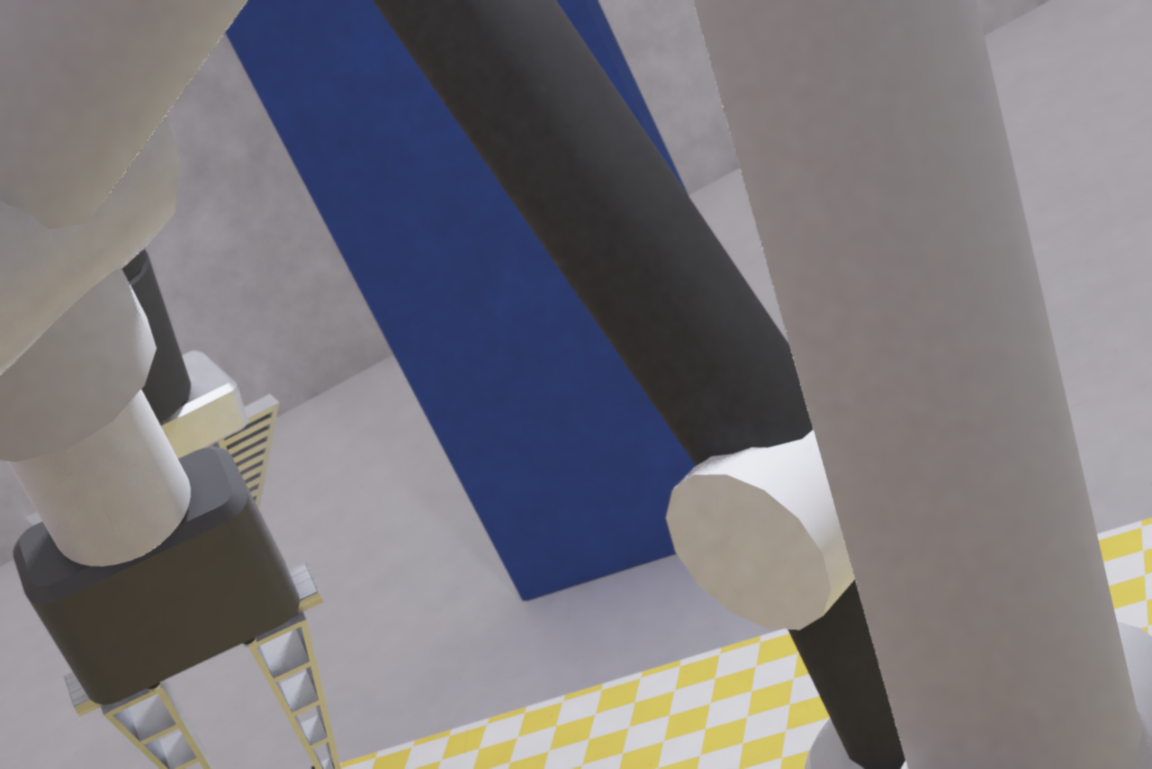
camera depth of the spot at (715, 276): 40 inches
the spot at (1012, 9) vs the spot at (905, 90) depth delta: 134 inches
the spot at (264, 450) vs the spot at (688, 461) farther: the spot at (688, 461)
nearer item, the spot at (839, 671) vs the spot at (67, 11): the spot at (67, 11)
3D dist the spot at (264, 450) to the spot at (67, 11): 27 inches
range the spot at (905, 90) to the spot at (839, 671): 17 inches
